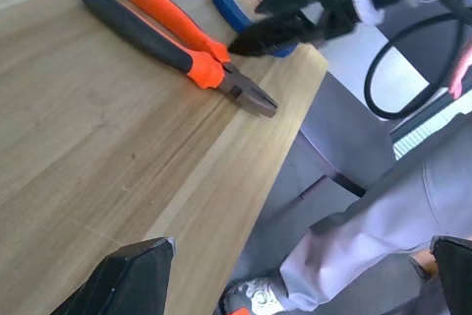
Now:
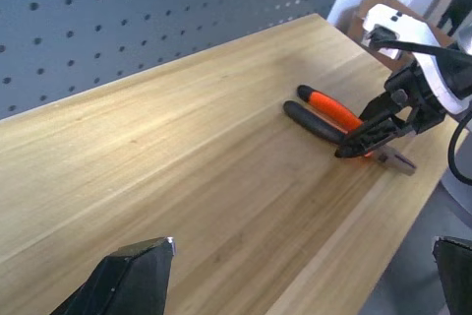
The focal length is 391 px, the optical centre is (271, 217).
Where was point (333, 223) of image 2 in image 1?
[166, 191]
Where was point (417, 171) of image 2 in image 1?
[278, 111]
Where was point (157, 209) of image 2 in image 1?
out of view
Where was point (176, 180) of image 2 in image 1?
out of view
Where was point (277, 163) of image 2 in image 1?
[70, 92]
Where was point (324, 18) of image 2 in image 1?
out of view
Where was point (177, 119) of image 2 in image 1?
out of view
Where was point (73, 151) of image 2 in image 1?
out of view
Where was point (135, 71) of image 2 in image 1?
out of view
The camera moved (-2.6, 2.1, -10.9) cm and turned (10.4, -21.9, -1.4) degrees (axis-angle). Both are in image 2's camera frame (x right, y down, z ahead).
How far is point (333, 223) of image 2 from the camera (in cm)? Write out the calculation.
Same point in image 1: (166, 191)
Lens distortion: small
Without the rotation = (166, 191) rotated by (-10.4, 21.9, 1.4) degrees = (318, 262)
Shift in y = 262 - 223 = 39 px
Pixels from centre = 262 - 217 = 45 px
Depth = (focal length * move down - pixels from centre * move ahead) / shift = (391 * 2.1 - 45 * (-10.9)) / 39 = (821.1 - (-490.5)) / 39 = 1311.6 / 39 = 33.6 cm
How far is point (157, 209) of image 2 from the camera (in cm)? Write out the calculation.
Same point in image 1: out of view, so can't triangulate
Estimated depth: about 28.6 cm
